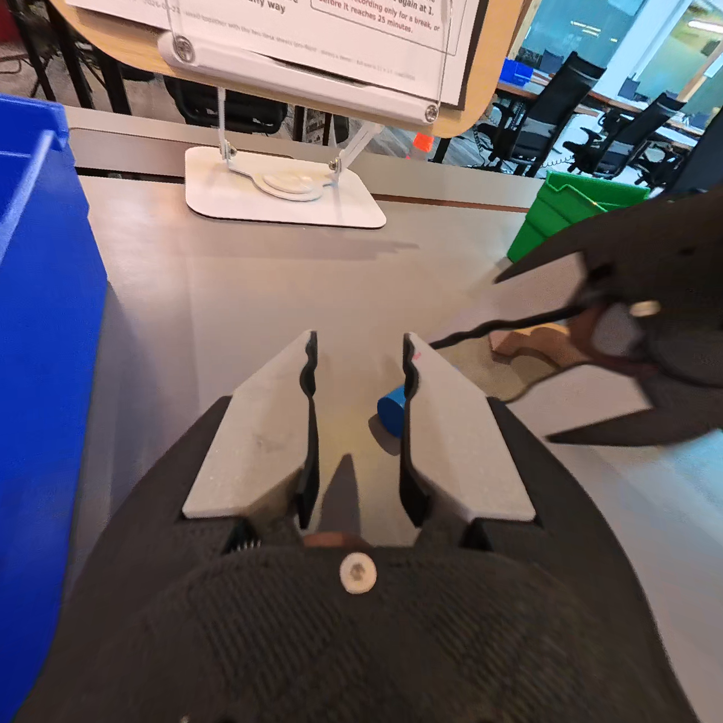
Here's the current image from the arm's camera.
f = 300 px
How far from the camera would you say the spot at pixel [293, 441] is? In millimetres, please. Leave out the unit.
78

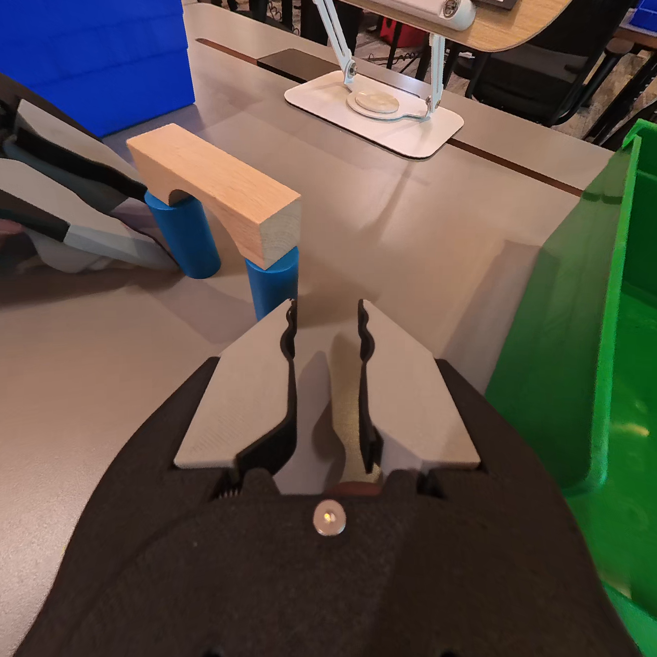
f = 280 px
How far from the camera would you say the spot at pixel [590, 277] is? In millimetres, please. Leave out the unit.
125

